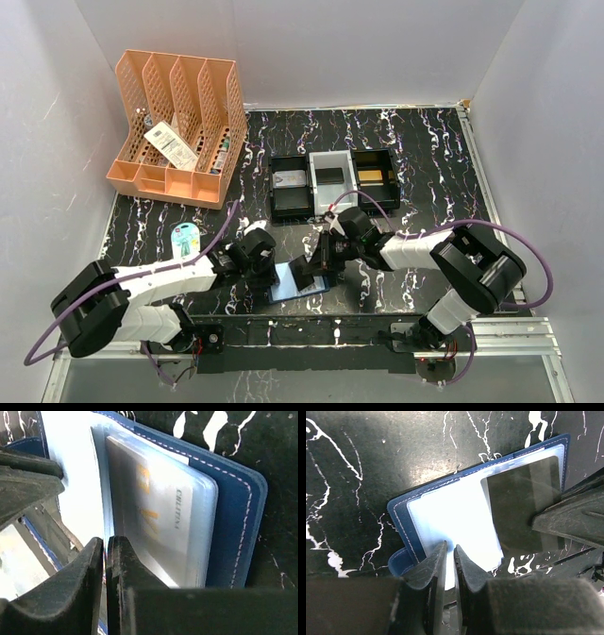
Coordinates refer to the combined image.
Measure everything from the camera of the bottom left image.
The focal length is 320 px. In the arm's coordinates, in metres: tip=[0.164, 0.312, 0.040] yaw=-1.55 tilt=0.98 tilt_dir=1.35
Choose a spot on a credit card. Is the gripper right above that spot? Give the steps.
Credit card: pixel (164, 509)
Spot straight below the gripper: (132, 527)
Error right in the picture ≈ 0.020 m
Error up in the picture ≈ 0.026 m
Picture right, in the arm's axes = (cos(yaw), sin(yaw)) = (cos(-1.55), sin(-1.55)) = (0.021, -1.000)
Picture up, in the arm's axes = (-sin(yaw), cos(yaw)) = (1.000, 0.021)
Move = error right · picture right + error up · picture up = 0.020 · (0.021, -1.000) + 0.026 · (1.000, 0.021) = (0.026, -0.019) m
New position = tip + move = (0.164, 0.312) + (0.026, -0.019) = (0.190, 0.293) m
Length of the move = √(0.026² + (-0.019)²) = 0.032 m
Lined up (within 0.02 m)? 0.032 ≥ 0.02, so no
